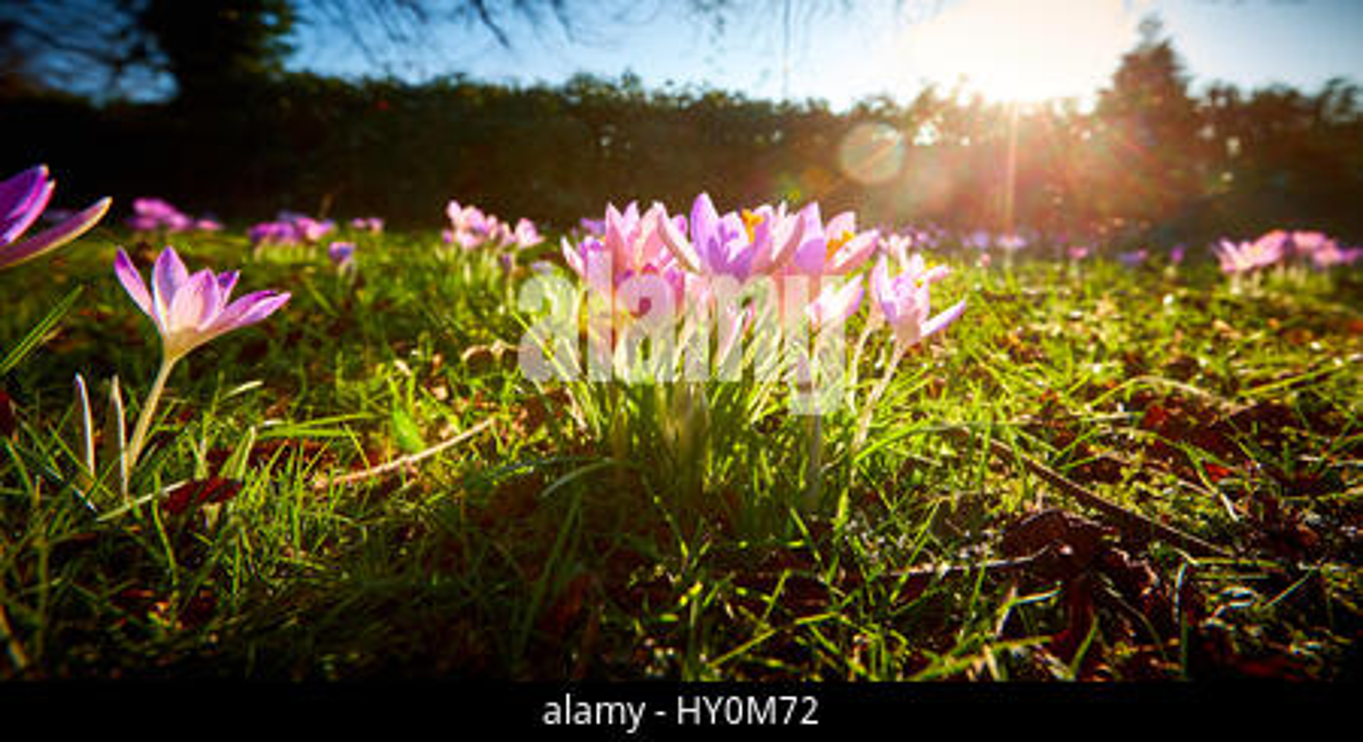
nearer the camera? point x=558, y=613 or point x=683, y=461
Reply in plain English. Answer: That would be point x=558, y=613.
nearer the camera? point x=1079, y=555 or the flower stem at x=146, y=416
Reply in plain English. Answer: That would be the flower stem at x=146, y=416.
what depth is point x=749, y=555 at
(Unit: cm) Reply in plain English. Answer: The camera is 33.9 centimeters from point x=749, y=555.
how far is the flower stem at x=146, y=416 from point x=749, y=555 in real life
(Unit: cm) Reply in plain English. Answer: Estimated: 28.0 centimeters.
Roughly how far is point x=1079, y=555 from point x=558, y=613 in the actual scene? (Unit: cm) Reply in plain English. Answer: That's roughly 26.3 centimeters.
